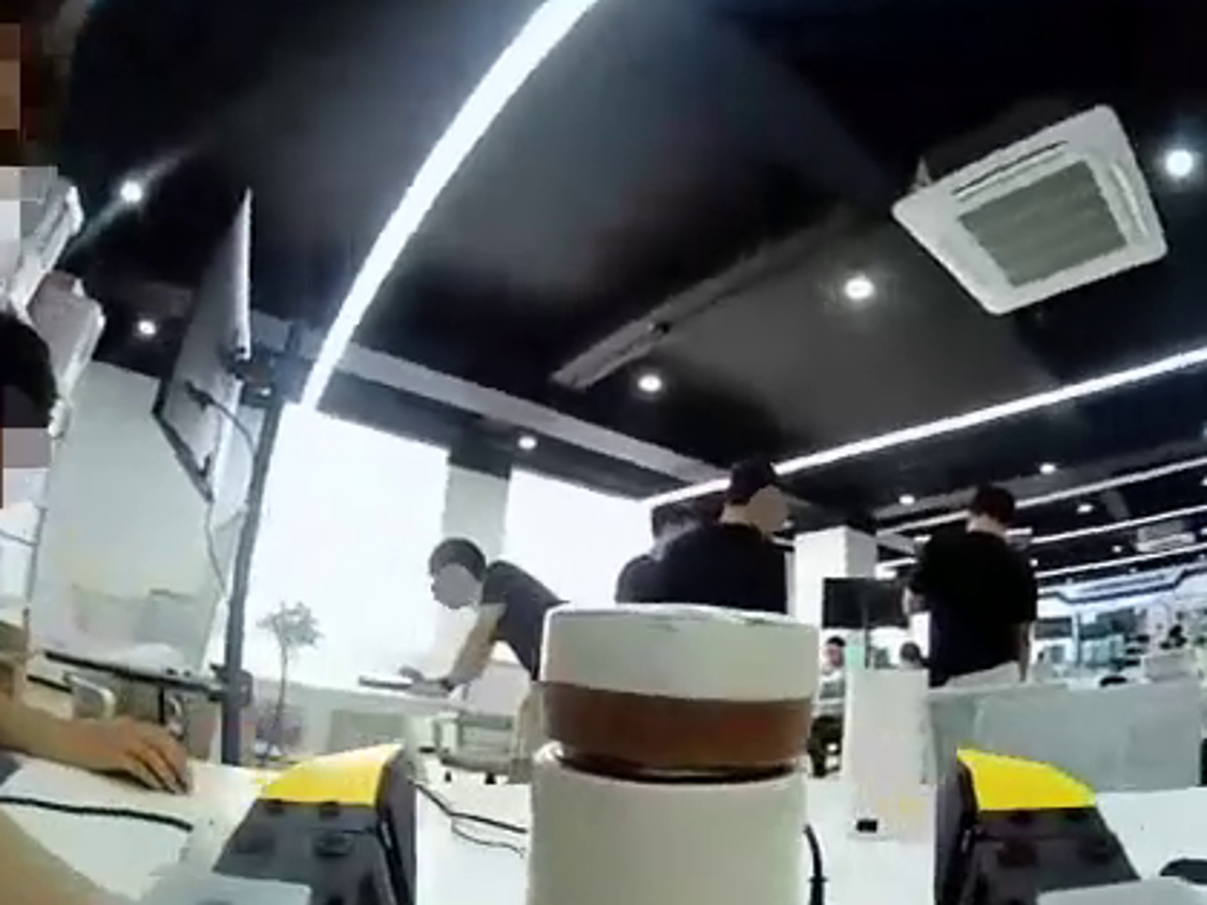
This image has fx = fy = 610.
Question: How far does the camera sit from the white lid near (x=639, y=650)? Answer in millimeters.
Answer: It's 109 mm away.

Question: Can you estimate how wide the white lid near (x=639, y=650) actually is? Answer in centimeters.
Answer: It measures about 1.7 cm.

